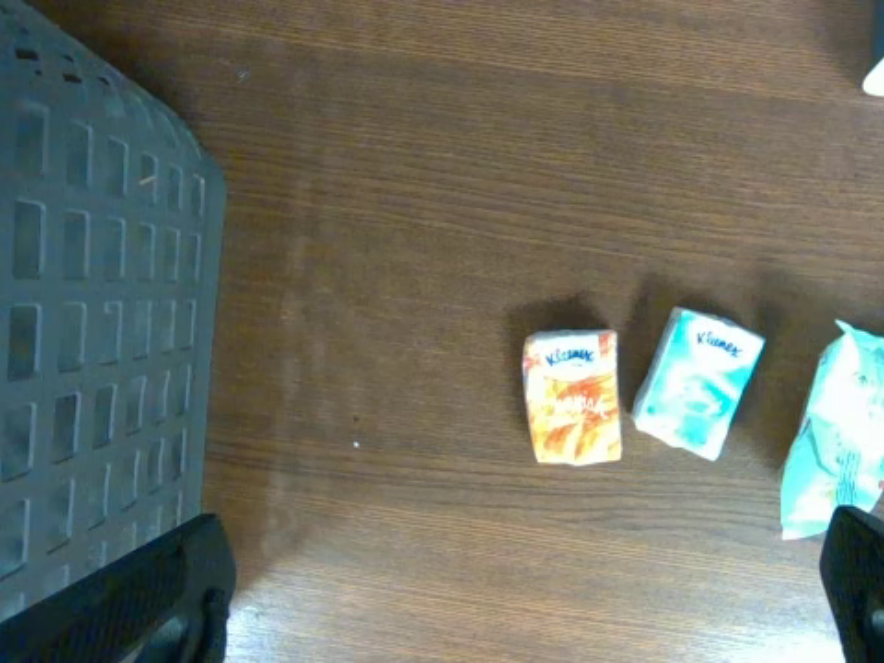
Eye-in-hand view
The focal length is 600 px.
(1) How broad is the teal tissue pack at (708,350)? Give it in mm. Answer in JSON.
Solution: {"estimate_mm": 53}
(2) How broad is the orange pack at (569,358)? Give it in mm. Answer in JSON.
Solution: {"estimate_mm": 53}
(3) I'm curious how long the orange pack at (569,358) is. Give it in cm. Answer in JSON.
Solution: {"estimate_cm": 7.9}
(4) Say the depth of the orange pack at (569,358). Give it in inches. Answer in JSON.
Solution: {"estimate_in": 13.6}
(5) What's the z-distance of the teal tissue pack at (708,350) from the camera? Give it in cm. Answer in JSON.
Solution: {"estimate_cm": 33.8}
